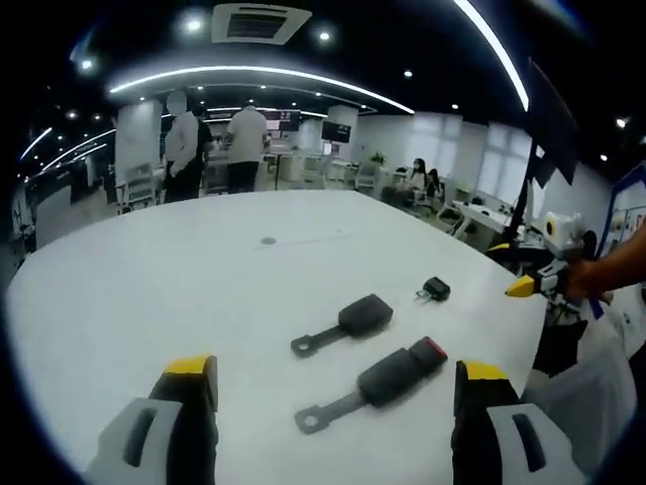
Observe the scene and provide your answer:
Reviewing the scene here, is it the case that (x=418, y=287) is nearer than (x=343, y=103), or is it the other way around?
(x=418, y=287)

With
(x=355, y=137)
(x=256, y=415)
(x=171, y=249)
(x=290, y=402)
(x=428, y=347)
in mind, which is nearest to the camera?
(x=256, y=415)

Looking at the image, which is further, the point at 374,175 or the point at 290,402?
the point at 374,175

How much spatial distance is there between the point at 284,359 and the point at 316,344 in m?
0.05

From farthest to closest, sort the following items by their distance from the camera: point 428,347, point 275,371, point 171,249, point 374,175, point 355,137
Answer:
point 355,137 > point 374,175 > point 171,249 > point 428,347 > point 275,371

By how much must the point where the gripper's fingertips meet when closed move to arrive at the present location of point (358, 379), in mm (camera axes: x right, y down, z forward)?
(27, 78, 105)

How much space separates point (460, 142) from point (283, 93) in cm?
491.3

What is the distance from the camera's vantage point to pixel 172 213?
619 millimetres

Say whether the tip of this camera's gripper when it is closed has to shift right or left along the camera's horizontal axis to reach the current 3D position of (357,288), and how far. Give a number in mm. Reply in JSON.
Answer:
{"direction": "right", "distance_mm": 45}

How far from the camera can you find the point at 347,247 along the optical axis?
560mm

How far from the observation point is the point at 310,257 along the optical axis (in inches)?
19.04

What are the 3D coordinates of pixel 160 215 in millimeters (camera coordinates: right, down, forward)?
(-634, -168, 593)

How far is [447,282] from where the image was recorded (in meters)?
0.47

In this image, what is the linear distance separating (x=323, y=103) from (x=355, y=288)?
7.04 m

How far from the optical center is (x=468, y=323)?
341 millimetres

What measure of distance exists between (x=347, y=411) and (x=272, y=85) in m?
6.15

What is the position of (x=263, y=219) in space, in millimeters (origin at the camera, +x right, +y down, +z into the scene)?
(-220, -133, 655)

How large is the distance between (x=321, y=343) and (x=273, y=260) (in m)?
0.24

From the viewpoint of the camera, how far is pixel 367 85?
3939 mm

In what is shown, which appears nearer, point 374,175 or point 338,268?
point 338,268

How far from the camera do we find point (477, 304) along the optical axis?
1.311ft

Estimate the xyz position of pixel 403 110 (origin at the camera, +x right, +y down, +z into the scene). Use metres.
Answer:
(2.068, -4.391, 4.875)

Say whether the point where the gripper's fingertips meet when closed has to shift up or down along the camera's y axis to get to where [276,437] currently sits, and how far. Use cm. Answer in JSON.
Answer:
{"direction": "down", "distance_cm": 11.5}

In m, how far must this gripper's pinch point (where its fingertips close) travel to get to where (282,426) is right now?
0.13

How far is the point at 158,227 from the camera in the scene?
0.50 meters

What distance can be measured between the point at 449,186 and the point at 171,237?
15.675 feet

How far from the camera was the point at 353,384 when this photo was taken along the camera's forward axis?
0.23 metres
